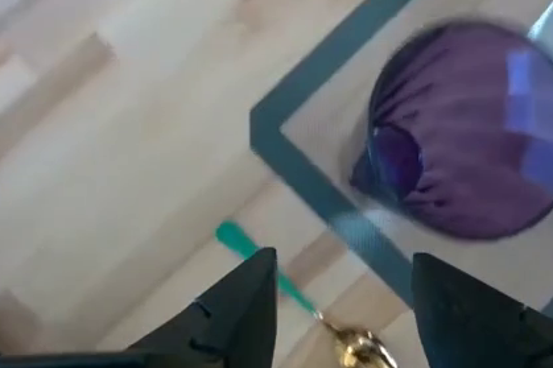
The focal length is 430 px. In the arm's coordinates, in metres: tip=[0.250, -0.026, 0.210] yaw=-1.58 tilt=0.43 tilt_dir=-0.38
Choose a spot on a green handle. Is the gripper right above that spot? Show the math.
Green handle: pixel (267, 265)
Going straight down, the gripper lands at: (278, 236)
Offset right in the image ≈ -0.022 m
Offset up in the image ≈ 0.003 m
Image right, in the arm's axes = (cos(yaw), sin(yaw)) = (cos(-1.58), sin(-1.58)) = (-0.009, -1.000)
Image up, in the arm's axes = (-sin(yaw), cos(yaw)) = (1.000, -0.009)
Move = offset right × image right + offset up × image up = -0.022 × (-0.009, -1.000) + 0.003 × (1.000, -0.009) = (0.003, 0.022) m
Goal = tip + move = (0.250, -0.026) + (0.003, 0.022) = (0.253, -0.004) m
Distance to move = √(0.003² + 0.022²) = 0.022 m
Lined up (within 0.02 m)? 0.022 ≥ 0.02, so no
